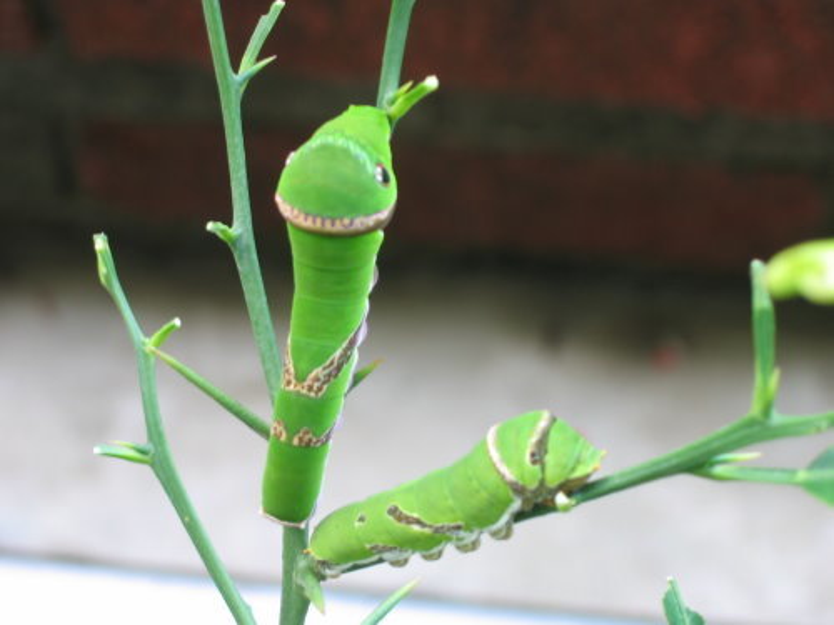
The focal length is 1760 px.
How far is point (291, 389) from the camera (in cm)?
17.1
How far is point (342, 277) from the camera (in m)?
0.166
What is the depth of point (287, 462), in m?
0.177
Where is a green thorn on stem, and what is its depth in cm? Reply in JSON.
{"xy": [214, 394], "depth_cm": 17.4}
